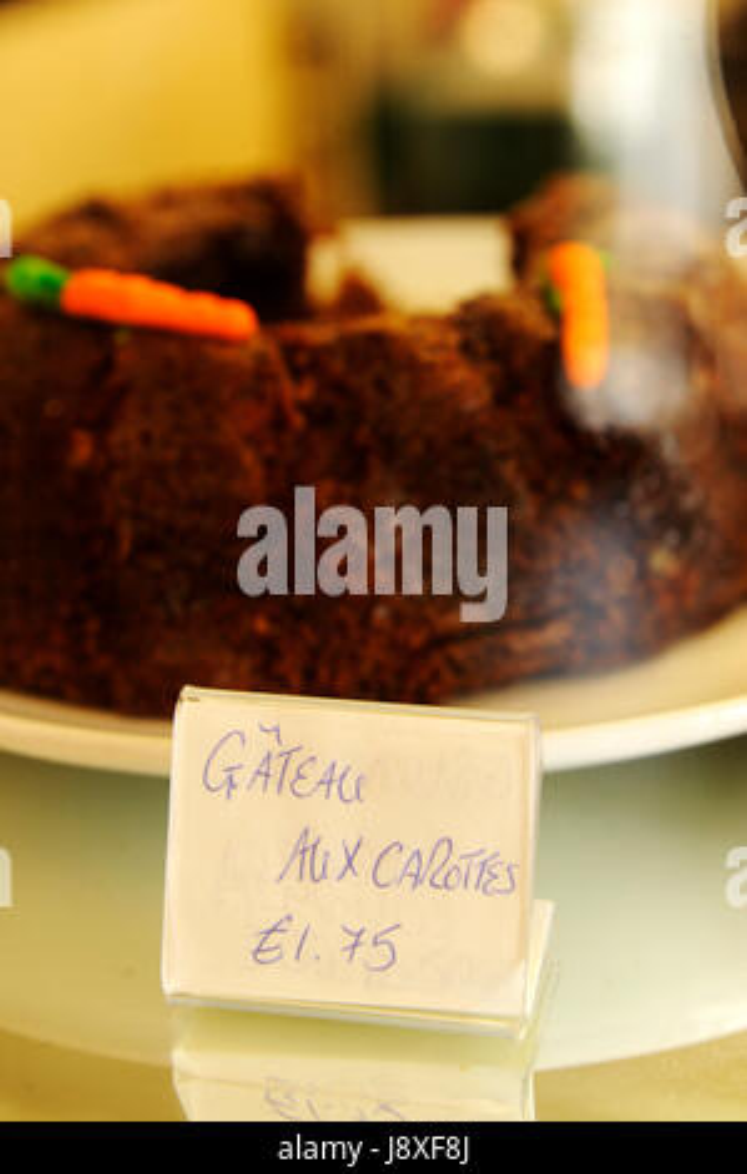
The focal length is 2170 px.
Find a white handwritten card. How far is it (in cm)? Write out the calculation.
Pixel: (348, 858)
Endpoints: (173, 838), (528, 878)
Size in pixels = √((528 - 173)² + (878 - 838)²) = 357 px
Physical size ≈ 7.3 cm
Distance from the camera = focal length × physical size / size in pixels = 2170 × 7.3 / 357 = 44.4 cm
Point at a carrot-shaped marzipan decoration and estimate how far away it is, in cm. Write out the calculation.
Pixel: (580, 310)
Endpoints: (573, 241), (588, 390)
Size in pixels = √((588 - 573)² + (390 - 241)²) = 150 px
Physical size ≈ 3.8 cm
Distance from the camera = focal length × physical size / size in pixels = 2170 × 3.8 / 150 = 55.0 cm
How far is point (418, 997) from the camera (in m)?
0.445
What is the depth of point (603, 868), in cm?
50.7
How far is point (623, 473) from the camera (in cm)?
55.2
